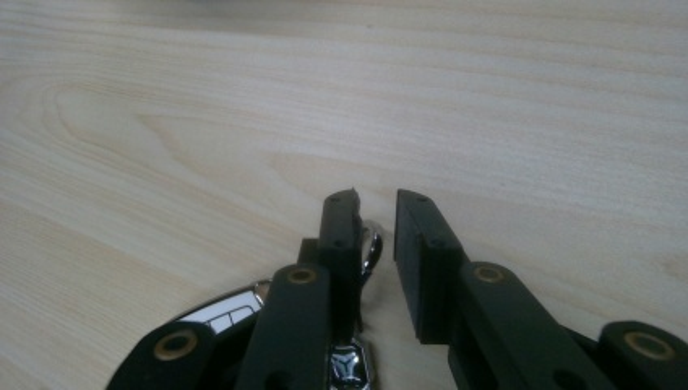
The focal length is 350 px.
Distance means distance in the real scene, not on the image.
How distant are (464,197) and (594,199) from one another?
40 mm

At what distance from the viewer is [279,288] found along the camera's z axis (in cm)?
6.7

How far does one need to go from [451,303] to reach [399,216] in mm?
33

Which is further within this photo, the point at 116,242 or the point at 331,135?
the point at 116,242

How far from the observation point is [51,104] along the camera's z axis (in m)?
0.213

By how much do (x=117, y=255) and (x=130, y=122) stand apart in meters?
0.070

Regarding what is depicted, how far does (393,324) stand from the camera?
131 mm

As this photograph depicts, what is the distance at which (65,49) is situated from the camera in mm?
215

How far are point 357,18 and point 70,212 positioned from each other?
7.28 inches

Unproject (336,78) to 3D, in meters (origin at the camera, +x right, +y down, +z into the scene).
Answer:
(-0.003, -0.049, 0.150)

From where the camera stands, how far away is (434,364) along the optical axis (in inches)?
4.90

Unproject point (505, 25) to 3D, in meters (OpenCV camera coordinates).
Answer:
(0.060, -0.063, 0.130)

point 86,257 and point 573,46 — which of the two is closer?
point 573,46

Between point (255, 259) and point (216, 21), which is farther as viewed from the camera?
point (216, 21)

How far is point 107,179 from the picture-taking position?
18.9 centimetres

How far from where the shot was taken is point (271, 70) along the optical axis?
16.2 cm

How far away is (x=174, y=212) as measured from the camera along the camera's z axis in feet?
0.560

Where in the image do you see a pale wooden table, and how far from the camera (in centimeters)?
(406,90), 13.9 centimeters
